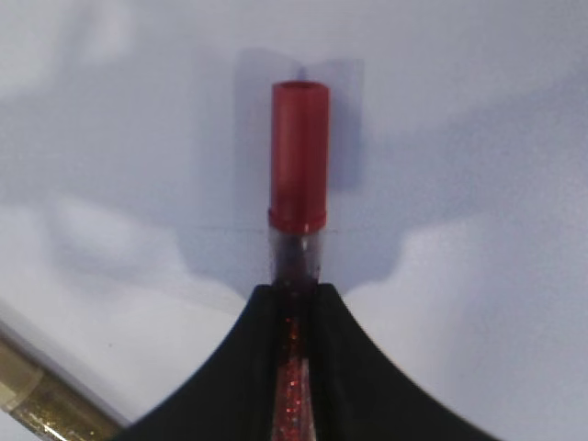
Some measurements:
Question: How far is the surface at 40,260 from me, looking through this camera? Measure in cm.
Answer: Roughly 12.6 centimetres.

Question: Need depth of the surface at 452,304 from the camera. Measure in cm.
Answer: Roughly 12.8 centimetres.

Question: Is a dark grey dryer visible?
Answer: No.

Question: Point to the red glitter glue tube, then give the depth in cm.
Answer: 299,156, 9.6 centimetres

